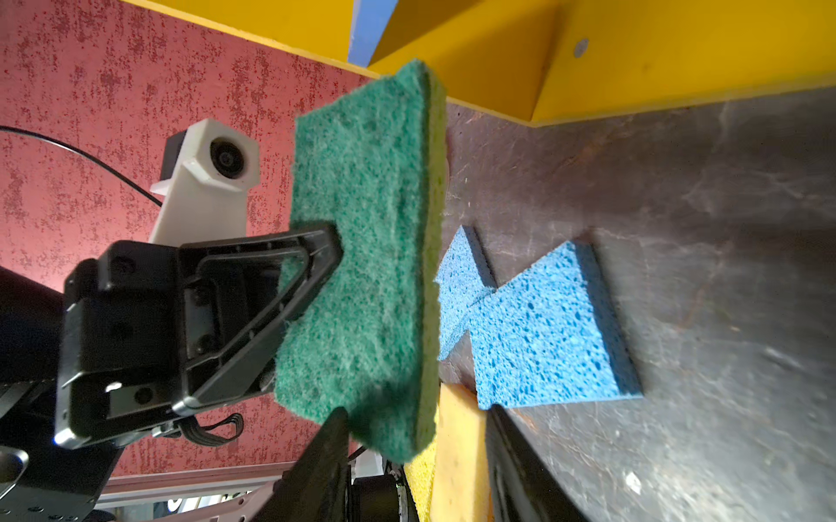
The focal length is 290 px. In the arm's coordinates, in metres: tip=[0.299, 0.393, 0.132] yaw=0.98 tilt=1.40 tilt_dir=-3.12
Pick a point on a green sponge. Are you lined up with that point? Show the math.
Green sponge: pixel (358, 352)
Where the gripper would land if lowered vertically: (408, 421)
Gap right in the image ≈ 0.003 m
Gap up in the image ≈ 0.019 m
Image right, in the arm's axes = (cos(yaw), sin(yaw)) = (cos(0.98), sin(0.98)) = (0.557, 0.830)
Image up, in the arm's axes = (-sin(yaw), cos(yaw)) = (-0.830, 0.557)
Move = gap right × image right + gap up × image up = 0.003 × (0.557, 0.830) + 0.019 × (-0.830, 0.557) = (-0.014, 0.013) m
Target = tip + move = (0.299, 0.393) + (-0.014, 0.013) = (0.285, 0.406) m
Length of the move = √((-0.014)² + 0.013²) = 0.019 m
Lined up (within 0.02 m)? 0.019 < 0.02, so yes
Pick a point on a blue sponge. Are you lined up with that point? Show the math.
Blue sponge: pixel (550, 350)
Where the gripper would land if lowered vertically: (408, 421)
Gap right in the image ≈ -0.039 m (as if seen from straight overhead; perspective puts the point's pixel right of the landing spot)
Gap up in the image ≈ 0.032 m
Image right, in the arm's axes = (cos(yaw), sin(yaw)) = (cos(0.98), sin(0.98)) = (0.557, 0.830)
Image up, in the arm's axes = (-sin(yaw), cos(yaw)) = (-0.830, 0.557)
Move = gap right × image right + gap up × image up = -0.039 × (0.557, 0.830) + 0.032 × (-0.830, 0.557) = (-0.048, -0.015) m
Target = tip + move = (0.299, 0.393) + (-0.048, -0.015) = (0.251, 0.378) m
Length of the move = √((-0.048)² + (-0.015)²) = 0.050 m
Lined up (within 0.02 m)? 0.050 ≥ 0.02, so no
